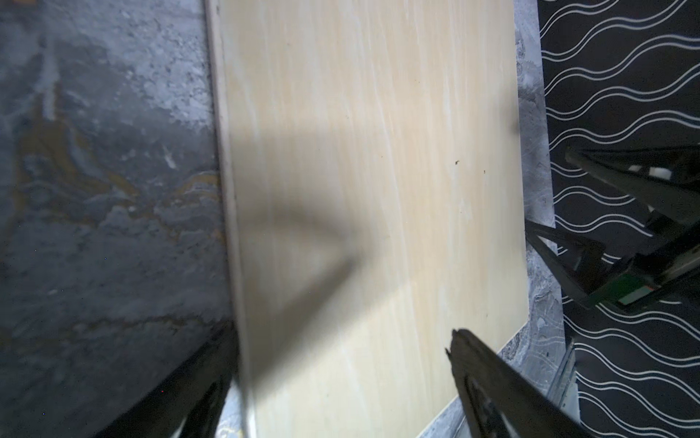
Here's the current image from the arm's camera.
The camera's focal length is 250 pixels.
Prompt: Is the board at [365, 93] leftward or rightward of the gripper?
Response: The board at [365, 93]? right.

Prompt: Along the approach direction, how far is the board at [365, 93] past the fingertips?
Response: The board at [365, 93] is 3.2 in ahead.

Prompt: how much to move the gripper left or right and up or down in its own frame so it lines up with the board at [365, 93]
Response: It's 0.4 in to the right and 3.1 in up in the gripper's frame.

